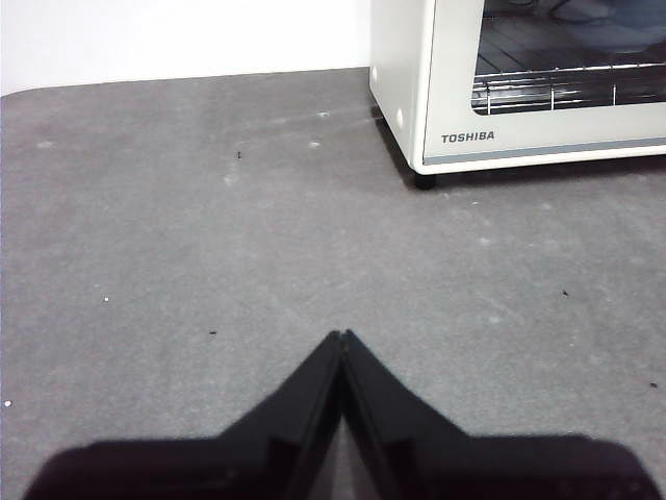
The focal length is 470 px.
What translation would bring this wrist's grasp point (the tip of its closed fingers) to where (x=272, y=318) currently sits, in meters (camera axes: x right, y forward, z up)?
(-0.043, 0.165, -0.012)

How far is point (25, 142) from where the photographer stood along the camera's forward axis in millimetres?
512

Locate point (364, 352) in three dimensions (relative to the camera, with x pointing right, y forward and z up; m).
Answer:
(0.006, 0.113, -0.024)

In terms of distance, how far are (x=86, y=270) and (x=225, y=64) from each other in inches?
17.58

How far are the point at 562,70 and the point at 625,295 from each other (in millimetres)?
166

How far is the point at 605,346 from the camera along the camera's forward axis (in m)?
0.262

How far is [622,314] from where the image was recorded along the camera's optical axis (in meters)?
0.281

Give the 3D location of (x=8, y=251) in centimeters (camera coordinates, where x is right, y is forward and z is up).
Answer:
(-24.5, 35.0, -0.1)

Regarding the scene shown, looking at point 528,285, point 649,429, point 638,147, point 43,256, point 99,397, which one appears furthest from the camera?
point 638,147

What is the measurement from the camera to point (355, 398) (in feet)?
0.312

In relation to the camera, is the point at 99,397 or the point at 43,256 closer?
the point at 99,397

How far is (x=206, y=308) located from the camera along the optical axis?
29.6cm

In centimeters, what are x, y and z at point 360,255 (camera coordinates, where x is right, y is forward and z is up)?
(1.4, 33.4, -0.4)

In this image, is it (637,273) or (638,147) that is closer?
(637,273)

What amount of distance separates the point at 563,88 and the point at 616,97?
1.81 inches

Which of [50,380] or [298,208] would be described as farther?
[298,208]

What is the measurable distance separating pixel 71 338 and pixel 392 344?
188 mm

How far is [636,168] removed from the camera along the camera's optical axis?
42.3 cm

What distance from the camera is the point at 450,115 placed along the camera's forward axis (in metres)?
0.352

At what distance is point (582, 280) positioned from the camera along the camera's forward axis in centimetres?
30.7

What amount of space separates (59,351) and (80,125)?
0.366 m

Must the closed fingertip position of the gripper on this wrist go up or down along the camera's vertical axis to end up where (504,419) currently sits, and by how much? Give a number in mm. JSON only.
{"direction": "down", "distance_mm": 51}

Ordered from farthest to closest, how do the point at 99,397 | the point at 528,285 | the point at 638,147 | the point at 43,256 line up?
the point at 638,147 > the point at 43,256 > the point at 528,285 > the point at 99,397

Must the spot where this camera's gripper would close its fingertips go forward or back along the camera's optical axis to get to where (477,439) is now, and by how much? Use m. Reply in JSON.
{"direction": "back", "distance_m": 0.066}

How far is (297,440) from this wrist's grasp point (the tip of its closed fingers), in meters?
0.047

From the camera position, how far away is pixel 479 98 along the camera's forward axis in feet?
1.132

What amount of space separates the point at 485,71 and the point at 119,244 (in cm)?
29.4
